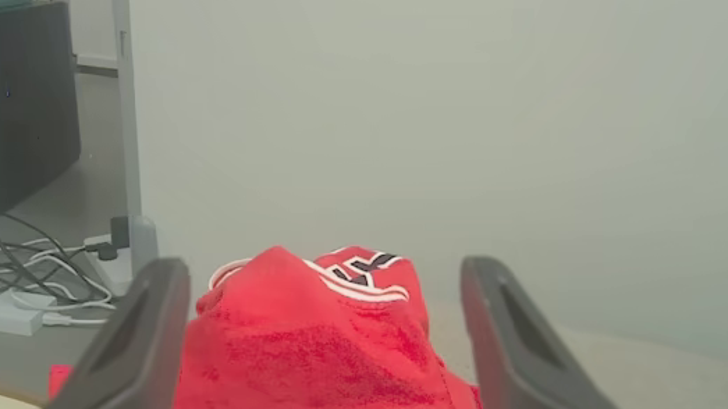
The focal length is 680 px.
In three-dimensional space, how far apart are the surface at [453, 340] and the surface at [251, 0]?
Answer:
51.1 cm
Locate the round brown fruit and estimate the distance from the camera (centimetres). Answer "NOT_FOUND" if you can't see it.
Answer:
NOT_FOUND
Give the depth of the garment at [294, 379] relative to the camera. Answer "NOT_FOUND" if you can't see it.
Answer:
24.1 cm
